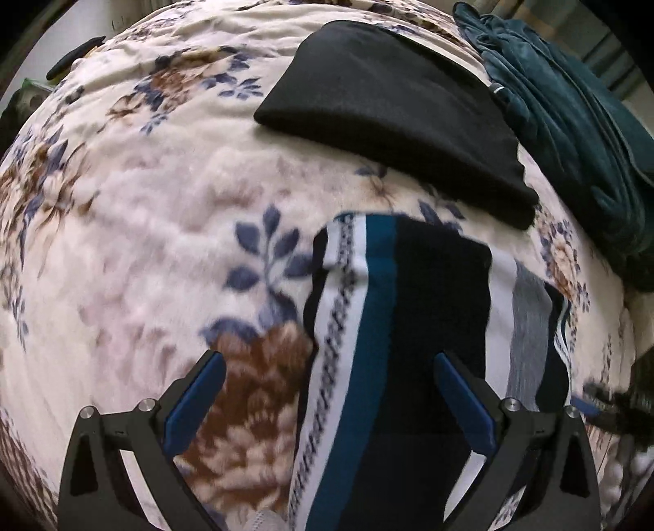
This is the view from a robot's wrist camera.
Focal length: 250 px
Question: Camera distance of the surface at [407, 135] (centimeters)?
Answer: around 18.0 cm

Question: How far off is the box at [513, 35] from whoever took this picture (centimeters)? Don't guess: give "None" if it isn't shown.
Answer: None

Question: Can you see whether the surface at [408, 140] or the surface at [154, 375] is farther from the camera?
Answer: the surface at [408, 140]

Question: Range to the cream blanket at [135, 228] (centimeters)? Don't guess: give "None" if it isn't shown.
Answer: around 15.3 cm

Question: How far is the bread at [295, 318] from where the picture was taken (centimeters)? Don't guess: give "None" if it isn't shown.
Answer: None

